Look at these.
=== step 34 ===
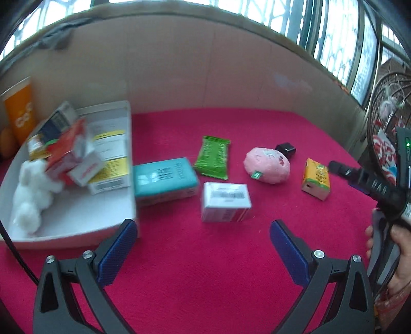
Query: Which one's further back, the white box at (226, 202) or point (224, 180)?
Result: point (224, 180)
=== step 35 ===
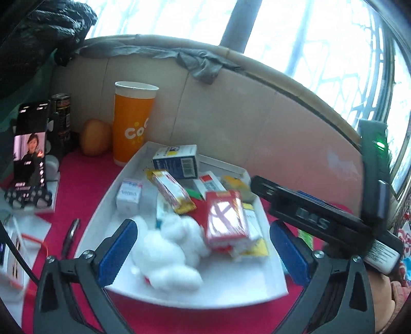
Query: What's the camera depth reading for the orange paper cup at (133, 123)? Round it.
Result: approximately 10 in
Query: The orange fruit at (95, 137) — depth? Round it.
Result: approximately 10 in
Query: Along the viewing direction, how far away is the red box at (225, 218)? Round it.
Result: approximately 8 in
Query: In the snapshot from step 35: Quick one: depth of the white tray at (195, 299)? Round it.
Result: approximately 6 in
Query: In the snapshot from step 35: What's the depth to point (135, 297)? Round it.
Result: approximately 5 in
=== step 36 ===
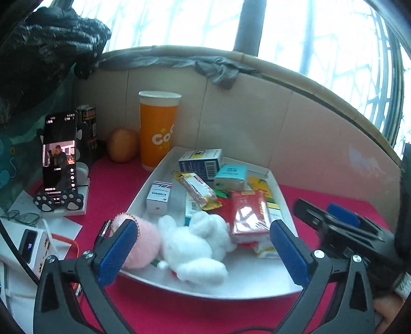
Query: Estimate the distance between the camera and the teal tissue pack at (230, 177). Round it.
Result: approximately 10 in
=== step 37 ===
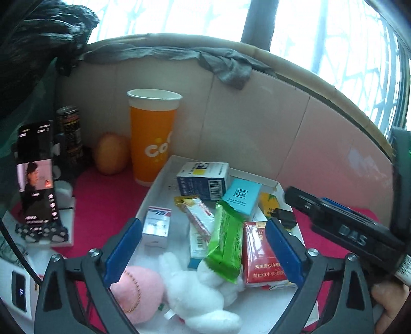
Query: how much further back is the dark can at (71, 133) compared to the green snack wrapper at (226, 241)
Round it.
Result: approximately 3 in
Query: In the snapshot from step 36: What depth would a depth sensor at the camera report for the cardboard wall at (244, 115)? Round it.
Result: approximately 13 in
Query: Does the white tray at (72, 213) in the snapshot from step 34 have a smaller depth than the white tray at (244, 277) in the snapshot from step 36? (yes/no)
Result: yes
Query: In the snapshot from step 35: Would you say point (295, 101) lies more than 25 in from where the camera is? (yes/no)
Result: no
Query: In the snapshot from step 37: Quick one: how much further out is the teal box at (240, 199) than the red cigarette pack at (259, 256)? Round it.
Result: approximately 3 in
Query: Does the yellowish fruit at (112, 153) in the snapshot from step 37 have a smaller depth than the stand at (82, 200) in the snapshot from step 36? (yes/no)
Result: no
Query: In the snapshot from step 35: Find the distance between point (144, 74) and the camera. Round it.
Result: approximately 11 in
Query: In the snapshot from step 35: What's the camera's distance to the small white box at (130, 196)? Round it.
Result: approximately 8 in
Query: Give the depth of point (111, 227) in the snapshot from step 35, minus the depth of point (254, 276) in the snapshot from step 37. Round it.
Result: 2 in
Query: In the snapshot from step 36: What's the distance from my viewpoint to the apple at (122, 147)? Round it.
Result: approximately 12 in
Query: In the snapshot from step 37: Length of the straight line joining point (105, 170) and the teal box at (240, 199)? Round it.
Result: approximately 10 in
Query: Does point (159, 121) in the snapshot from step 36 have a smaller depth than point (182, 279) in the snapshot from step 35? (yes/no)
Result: no
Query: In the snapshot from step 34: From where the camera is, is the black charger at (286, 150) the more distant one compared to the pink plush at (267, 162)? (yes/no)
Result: yes
